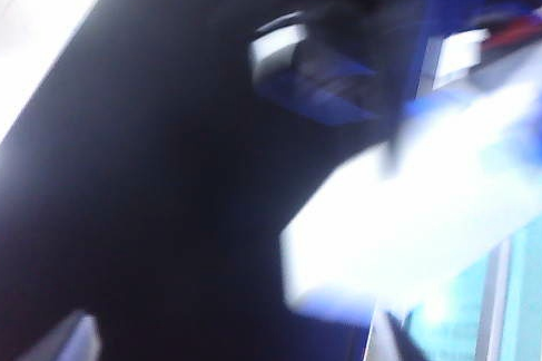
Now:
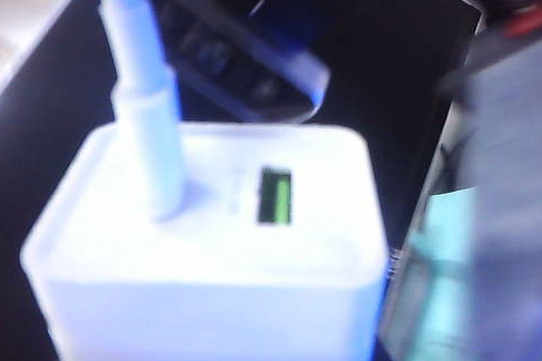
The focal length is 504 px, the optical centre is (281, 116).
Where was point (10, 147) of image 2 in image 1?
[22, 183]
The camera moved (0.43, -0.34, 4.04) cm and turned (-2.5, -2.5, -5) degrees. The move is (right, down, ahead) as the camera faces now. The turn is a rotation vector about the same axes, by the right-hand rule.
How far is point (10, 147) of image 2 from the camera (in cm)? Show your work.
Match in image 1: (22, 183)
Lens distortion: small
With the camera's turn undone = (22, 183) rotated by (2.5, 2.5, 5) degrees = (46, 138)
Disparity in x = 46 − 10 = 36 px
Pixels from centre = 46 − 281 = -235 px
Depth = (focal length × move right − pixels from centre × move ahead) ÷ disparity = (504 × 0.43 − (-235) × 4.04) ÷ 36 = (216.72 − (-949.4)) ÷ 36 = 1166.12 ÷ 36 = 32.4 cm
